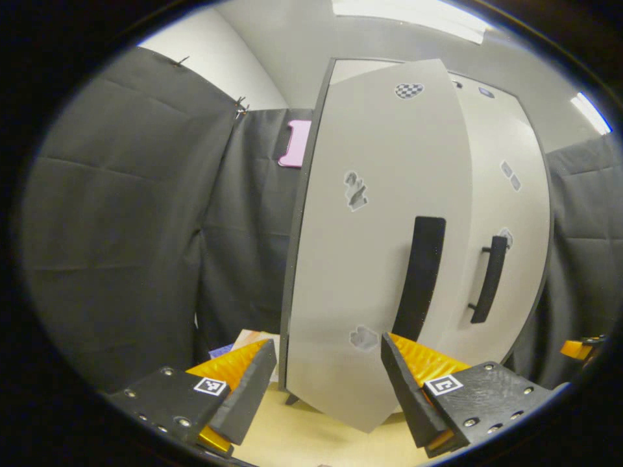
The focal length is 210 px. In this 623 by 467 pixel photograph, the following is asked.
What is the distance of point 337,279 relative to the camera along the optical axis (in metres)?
0.320

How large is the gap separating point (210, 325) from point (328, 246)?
3.666 feet

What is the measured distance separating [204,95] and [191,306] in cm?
136.0

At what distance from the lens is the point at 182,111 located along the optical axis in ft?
2.377

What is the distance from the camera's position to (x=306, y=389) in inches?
13.72

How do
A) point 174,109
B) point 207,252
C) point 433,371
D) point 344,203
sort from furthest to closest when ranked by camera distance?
point 207,252 > point 174,109 > point 344,203 > point 433,371

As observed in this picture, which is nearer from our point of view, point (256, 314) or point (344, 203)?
point (344, 203)

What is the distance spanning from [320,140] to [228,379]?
41.6 cm

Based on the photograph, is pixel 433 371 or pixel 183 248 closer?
pixel 433 371

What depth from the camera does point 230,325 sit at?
1.018 meters

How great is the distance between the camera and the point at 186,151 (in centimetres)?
85.3

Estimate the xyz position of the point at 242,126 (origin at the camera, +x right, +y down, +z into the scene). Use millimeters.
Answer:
(-445, -762, 1090)

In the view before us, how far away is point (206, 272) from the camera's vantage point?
104.9cm

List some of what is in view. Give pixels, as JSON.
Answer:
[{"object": "black handle", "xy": [420, 279]}]

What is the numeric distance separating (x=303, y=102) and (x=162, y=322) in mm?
2981

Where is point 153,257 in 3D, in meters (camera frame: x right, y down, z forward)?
(-0.748, 0.124, 0.762)

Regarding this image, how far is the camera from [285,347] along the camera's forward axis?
38.7 centimetres

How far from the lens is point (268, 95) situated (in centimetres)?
177.3
